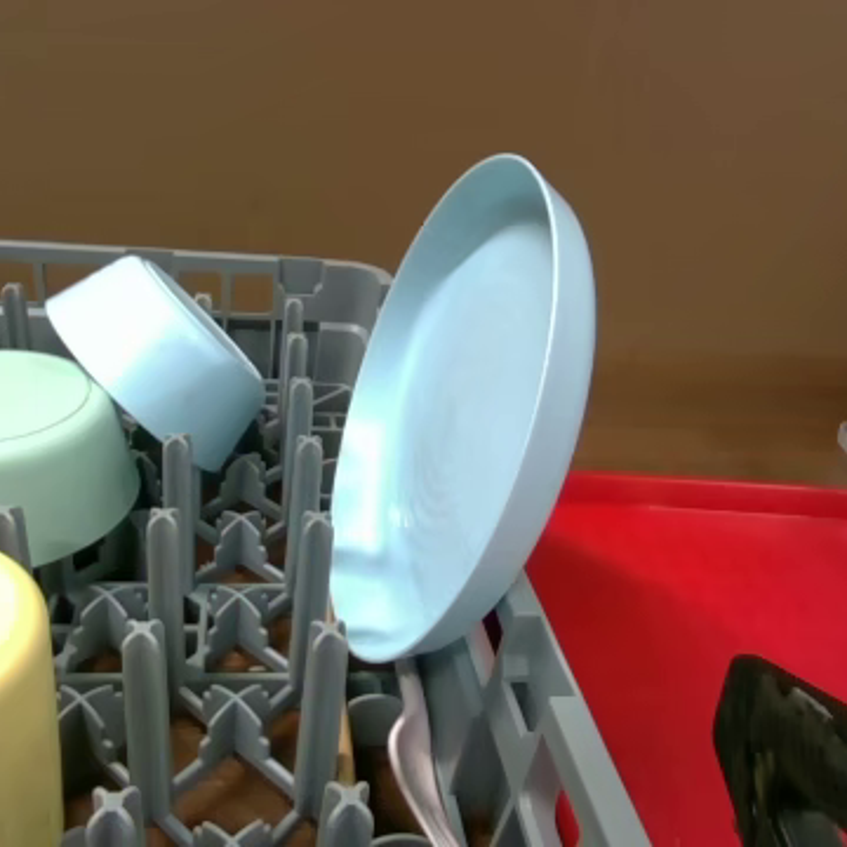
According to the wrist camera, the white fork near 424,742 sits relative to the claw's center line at 146 mm down.
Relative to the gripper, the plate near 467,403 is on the right.
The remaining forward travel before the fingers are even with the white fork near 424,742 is 121 mm.
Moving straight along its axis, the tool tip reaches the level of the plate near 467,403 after 204 mm.
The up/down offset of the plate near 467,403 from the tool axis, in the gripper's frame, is 53 mm down.
